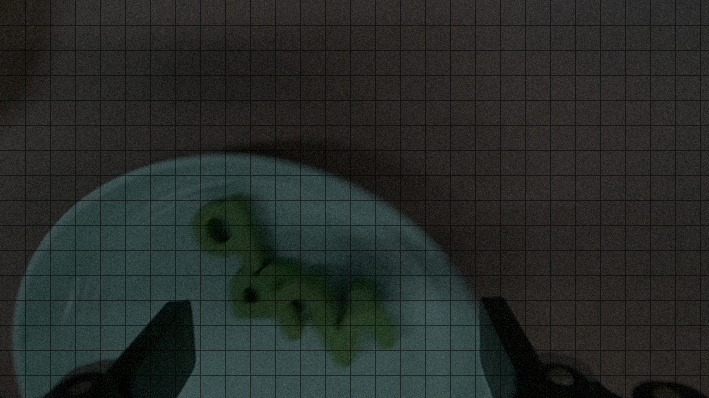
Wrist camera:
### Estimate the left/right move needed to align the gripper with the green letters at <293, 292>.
0.8 inches left

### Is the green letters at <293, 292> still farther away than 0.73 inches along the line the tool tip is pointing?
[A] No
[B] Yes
[B]

